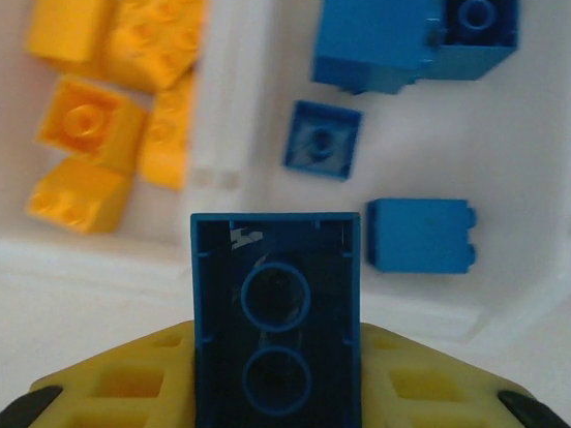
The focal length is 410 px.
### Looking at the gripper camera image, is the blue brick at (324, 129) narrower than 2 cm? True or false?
false

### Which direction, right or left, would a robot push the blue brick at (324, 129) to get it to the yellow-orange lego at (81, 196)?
left

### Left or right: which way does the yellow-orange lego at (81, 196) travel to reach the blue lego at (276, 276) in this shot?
right

